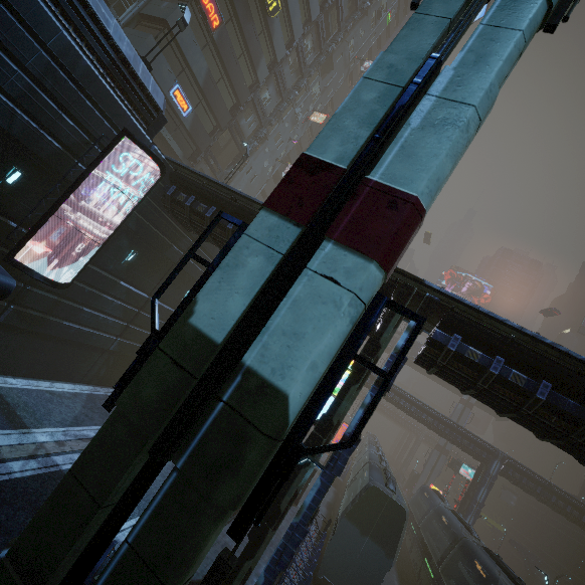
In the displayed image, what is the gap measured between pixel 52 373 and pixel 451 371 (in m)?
18.1

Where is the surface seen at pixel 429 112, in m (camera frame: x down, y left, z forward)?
(-2.74, -2.08, 4.82)

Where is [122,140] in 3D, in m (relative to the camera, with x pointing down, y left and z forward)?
(-6.26, 6.98, 13.20)

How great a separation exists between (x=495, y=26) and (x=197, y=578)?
16133mm

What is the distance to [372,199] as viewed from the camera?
447cm

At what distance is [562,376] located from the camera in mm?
9352

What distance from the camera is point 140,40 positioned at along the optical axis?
20920 mm

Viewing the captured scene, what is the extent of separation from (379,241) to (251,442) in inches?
116

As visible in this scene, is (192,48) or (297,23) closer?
(192,48)

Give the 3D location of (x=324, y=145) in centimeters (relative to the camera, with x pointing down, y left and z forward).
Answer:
(-232, -50, 503)

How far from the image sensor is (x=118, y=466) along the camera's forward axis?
4.02 meters

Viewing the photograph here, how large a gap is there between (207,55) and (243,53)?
13.3 feet

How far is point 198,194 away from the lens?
15062mm

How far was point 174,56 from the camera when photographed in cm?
2312

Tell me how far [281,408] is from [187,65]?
2853cm

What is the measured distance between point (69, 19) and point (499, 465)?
4549 centimetres

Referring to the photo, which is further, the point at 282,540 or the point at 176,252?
the point at 176,252

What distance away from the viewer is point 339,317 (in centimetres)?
402

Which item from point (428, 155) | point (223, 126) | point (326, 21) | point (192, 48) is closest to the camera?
point (428, 155)

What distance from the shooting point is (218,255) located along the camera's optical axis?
510 centimetres

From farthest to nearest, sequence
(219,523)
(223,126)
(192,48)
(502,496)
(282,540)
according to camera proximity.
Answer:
(502,496), (223,126), (192,48), (282,540), (219,523)

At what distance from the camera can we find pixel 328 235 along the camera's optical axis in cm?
442

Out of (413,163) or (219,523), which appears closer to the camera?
(219,523)
